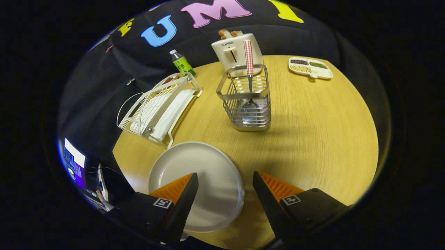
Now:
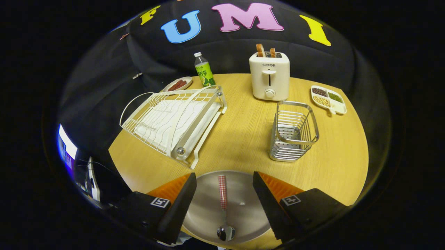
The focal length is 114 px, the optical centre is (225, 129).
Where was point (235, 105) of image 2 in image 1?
[209, 88]
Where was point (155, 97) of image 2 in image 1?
[145, 96]
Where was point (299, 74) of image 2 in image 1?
[279, 52]
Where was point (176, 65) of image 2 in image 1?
[164, 66]
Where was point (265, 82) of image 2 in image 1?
[230, 59]
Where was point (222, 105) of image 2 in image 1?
[196, 89]
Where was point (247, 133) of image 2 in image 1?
[216, 109]
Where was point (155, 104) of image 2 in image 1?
[145, 102]
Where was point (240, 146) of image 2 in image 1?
[209, 122]
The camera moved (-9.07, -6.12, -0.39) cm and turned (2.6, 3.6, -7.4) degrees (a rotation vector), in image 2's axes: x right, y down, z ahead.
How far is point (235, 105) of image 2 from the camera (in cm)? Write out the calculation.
Match in image 1: (209, 88)
Lens distortion: too large to triangulate
Estimated depth ~ 37.8 cm
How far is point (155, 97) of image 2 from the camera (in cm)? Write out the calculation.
Match in image 1: (145, 96)
Lens distortion: too large to triangulate
Estimated depth ~ 49.5 cm
